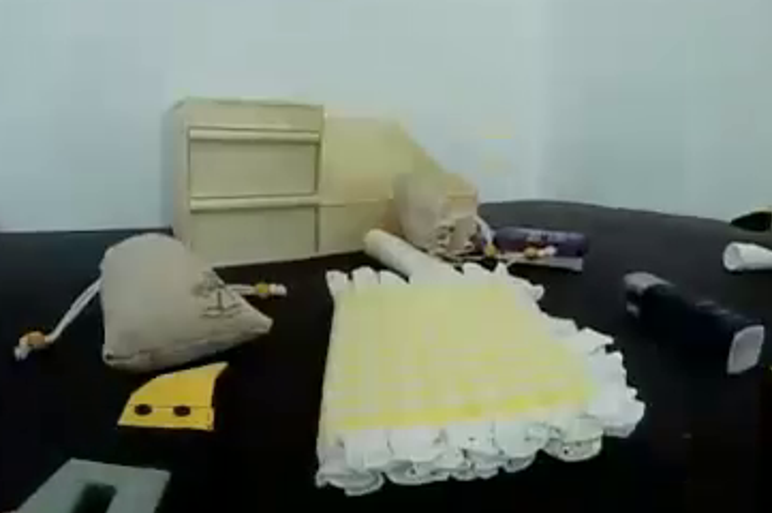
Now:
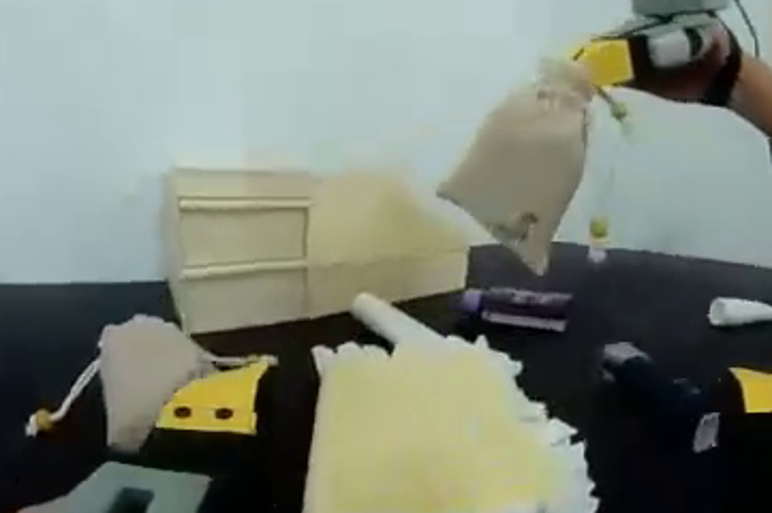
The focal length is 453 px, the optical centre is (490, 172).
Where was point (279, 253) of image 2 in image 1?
[289, 187]
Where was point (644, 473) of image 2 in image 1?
[678, 392]
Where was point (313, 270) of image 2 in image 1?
[324, 206]
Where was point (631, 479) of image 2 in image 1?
[663, 402]
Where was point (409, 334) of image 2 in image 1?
[424, 266]
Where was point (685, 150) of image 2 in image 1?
[694, 109]
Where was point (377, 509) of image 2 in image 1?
[402, 419]
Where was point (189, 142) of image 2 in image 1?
[198, 84]
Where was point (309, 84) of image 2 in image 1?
[321, 30]
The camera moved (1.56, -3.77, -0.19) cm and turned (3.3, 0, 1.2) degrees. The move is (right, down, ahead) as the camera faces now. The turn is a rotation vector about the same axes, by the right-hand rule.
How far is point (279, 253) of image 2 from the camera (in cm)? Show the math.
Same point in image 1: (289, 187)
Lens distortion: too large to triangulate
Depth ≈ 39.1 cm
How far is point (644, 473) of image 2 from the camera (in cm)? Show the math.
Same point in image 1: (678, 392)
Lens distortion: too large to triangulate
Depth ≈ 18.5 cm
